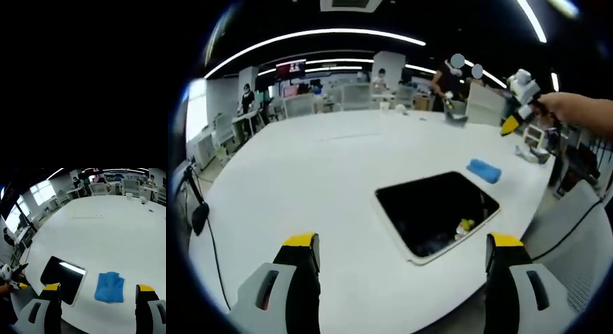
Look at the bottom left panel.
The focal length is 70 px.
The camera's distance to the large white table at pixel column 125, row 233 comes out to 303 mm.
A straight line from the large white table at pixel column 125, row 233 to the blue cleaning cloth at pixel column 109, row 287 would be 259 mm long.
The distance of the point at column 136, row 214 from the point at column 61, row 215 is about 713 mm.
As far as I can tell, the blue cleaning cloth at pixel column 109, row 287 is 194 mm from the camera.
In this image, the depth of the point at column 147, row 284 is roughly 156 mm.
